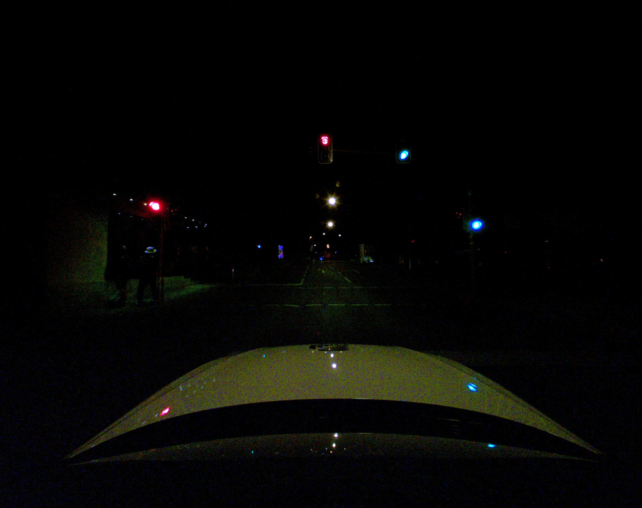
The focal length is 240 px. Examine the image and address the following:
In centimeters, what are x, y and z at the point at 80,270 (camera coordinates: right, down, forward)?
(-669, 49, 654)

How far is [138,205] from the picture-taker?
7.81m

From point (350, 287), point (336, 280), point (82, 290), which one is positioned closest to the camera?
point (82, 290)

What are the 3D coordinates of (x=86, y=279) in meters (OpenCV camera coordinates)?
(-6.67, 0.74, 6.71)

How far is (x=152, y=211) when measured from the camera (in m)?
8.71

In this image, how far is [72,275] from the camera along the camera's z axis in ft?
20.9

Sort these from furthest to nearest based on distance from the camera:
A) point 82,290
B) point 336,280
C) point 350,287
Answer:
1. point 336,280
2. point 350,287
3. point 82,290

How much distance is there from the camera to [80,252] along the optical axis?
6554 mm

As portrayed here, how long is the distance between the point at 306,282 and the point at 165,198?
7446 mm

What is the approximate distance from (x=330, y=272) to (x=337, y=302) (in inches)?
512

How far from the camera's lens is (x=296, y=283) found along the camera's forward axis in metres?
13.3

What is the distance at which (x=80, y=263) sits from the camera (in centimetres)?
655

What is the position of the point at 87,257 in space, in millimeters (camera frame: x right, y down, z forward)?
(-6696, 141, 6747)

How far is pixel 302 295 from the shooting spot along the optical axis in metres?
9.23

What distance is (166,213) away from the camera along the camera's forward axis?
7.68m

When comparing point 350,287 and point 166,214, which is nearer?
point 166,214

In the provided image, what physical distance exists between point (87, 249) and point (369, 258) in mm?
27769

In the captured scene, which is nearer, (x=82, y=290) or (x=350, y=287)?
(x=82, y=290)

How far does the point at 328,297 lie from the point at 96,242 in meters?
7.29

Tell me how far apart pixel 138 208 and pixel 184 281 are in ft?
13.9

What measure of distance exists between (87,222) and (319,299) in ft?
23.3

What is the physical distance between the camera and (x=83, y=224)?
669 cm
